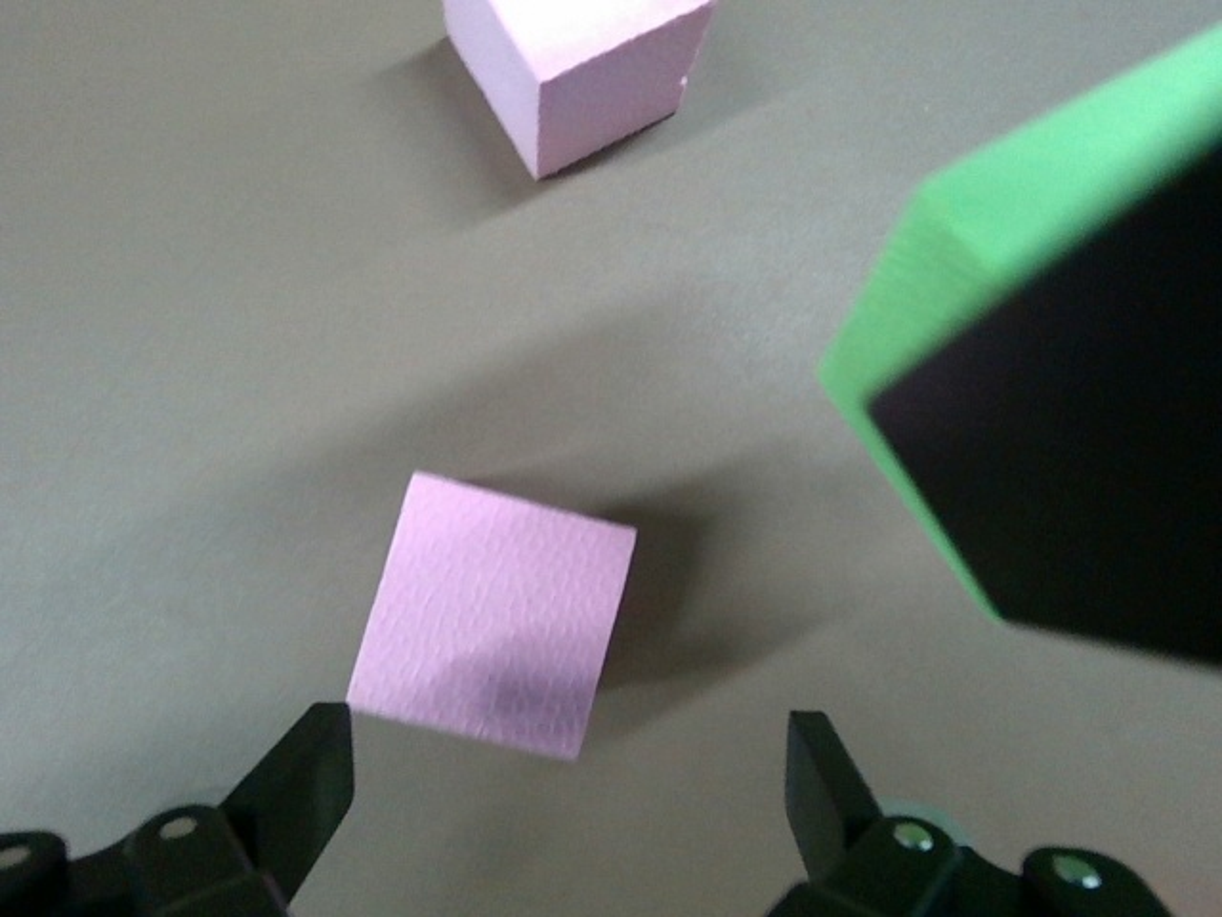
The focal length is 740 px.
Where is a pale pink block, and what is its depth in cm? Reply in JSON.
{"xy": [503, 587], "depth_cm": 18.3}
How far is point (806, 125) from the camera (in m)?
0.269
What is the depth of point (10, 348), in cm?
23.5
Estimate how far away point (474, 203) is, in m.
0.254
